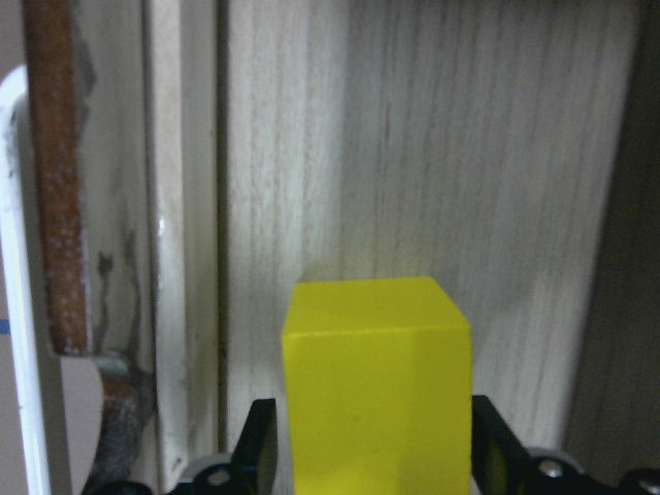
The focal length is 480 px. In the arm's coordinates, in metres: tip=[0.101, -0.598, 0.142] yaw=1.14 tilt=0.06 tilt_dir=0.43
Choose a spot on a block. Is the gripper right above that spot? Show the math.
Block: pixel (376, 383)
Going straight down, the gripper lands at: (369, 420)
Gap right in the picture ≈ -0.002 m
Gap up in the picture ≈ 0.028 m
Picture right, in the arm's axes = (cos(yaw), sin(yaw)) = (cos(1.14), sin(1.14)) = (0.418, 0.909)
Picture up, in the arm's axes = (-sin(yaw), cos(yaw)) = (-0.909, 0.418)
Move = gap right × picture right + gap up × picture up = -0.002 × (0.418, 0.909) + 0.028 × (-0.909, 0.418) = (-0.026, 0.010) m
Goal = tip + move = (0.101, -0.598) + (-0.026, 0.010) = (0.075, -0.588) m
Length of the move = √((-0.026)² + 0.010²) = 0.028 m
Lined up (within 0.02 m)? 0.028 ≥ 0.02, so no
